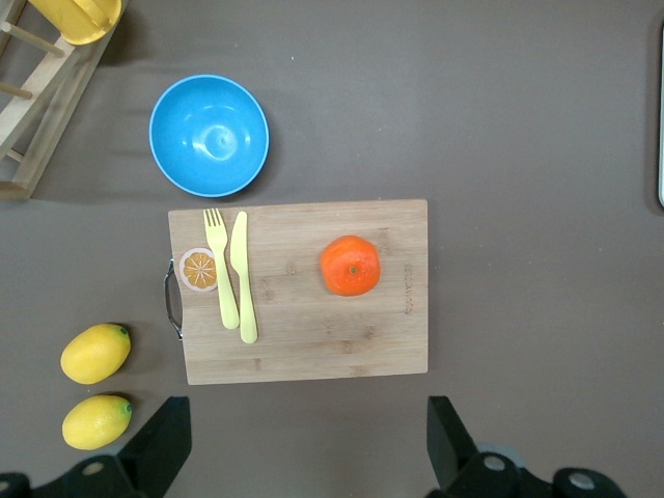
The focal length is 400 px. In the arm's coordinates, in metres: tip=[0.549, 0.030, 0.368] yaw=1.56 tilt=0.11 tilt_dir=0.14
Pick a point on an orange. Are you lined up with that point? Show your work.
Orange: at (349, 261)
Spot straight below the gripper: (322, 246)
Gap right in the picture ≈ 0.031 m
Gap up in the picture ≈ -0.008 m
Picture right, in the arm's axes = (cos(yaw), sin(yaw)) = (cos(1.56), sin(1.56)) = (0.011, 1.000)
Picture up, in the arm's axes = (-sin(yaw), cos(yaw)) = (-1.000, 0.011)
Move = gap right × picture right + gap up × picture up = 0.031 × (0.011, 1.000) + (-0.008) × (-1.000, 0.011) = (0.008, 0.031) m
Target = tip + move = (0.549, 0.030) + (0.008, 0.031) = (0.557, 0.061) m
Length of the move = √(0.008² + 0.031²) = 0.032 m
Lined up (within 0.02 m)? 0.032 ≥ 0.02, so no
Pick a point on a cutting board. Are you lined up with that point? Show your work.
Cutting board: at (316, 334)
Spot straight below the gripper: (322, 246)
Gap right in the picture ≈ -0.011 m
Gap up in the picture ≈ -0.118 m
Picture right, in the arm's axes = (cos(yaw), sin(yaw)) = (cos(1.56), sin(1.56)) = (0.011, 1.000)
Picture up, in the arm's axes = (-sin(yaw), cos(yaw)) = (-1.000, 0.011)
Move = gap right × picture right + gap up × picture up = -0.011 × (0.011, 1.000) + (-0.118) × (-1.000, 0.011) = (0.118, -0.012) m
Target = tip + move = (0.549, 0.030) + (0.118, -0.012) = (0.667, 0.018) m
Length of the move = √(0.118² + (-0.012)²) = 0.119 m
Lined up (within 0.02 m)? 0.119 ≥ 0.02, so no
